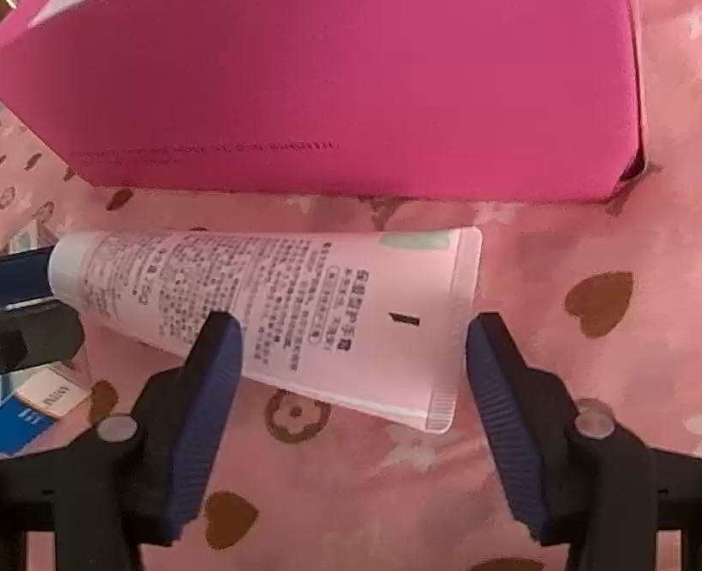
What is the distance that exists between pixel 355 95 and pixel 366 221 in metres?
0.053

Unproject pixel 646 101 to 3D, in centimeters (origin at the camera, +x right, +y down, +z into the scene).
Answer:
(10.0, -5.8, 15.1)

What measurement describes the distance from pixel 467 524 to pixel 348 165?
4.57 inches

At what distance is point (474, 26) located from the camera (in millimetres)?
104

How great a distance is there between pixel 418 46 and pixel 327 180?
77mm

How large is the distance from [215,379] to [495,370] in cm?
5.3

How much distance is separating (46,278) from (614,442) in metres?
0.186

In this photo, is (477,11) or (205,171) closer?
(477,11)

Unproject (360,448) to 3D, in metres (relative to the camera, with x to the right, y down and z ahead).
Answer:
(0.003, 0.045, 0.140)

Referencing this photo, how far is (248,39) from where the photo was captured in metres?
0.130

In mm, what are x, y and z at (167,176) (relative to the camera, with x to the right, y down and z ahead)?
(-85, -48, 230)

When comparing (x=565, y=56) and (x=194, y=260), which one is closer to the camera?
(x=565, y=56)

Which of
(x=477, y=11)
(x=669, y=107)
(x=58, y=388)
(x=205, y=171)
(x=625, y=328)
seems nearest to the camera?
(x=477, y=11)

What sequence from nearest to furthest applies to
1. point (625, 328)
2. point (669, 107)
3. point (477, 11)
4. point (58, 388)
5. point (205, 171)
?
point (477, 11)
point (625, 328)
point (669, 107)
point (58, 388)
point (205, 171)

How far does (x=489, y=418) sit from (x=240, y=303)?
0.071m

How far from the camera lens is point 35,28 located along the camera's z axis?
6.11 inches

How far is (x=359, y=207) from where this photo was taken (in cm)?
18.7

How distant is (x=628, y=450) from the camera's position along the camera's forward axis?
2.84 inches

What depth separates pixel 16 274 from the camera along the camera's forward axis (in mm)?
169

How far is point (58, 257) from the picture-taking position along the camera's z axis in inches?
6.75

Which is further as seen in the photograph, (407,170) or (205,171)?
(205,171)

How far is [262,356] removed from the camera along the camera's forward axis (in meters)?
0.135

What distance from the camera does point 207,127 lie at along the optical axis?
0.179 metres
